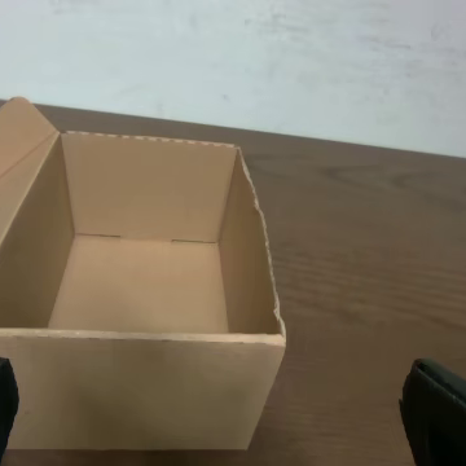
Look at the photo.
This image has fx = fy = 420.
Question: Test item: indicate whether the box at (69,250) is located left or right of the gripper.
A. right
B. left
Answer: B

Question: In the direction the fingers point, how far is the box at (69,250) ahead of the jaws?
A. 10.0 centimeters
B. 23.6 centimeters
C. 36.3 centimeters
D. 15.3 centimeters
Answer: B

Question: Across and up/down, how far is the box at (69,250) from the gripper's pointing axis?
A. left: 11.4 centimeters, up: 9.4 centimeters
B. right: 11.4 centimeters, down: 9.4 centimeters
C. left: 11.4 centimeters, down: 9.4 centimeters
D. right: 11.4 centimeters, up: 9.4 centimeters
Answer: C

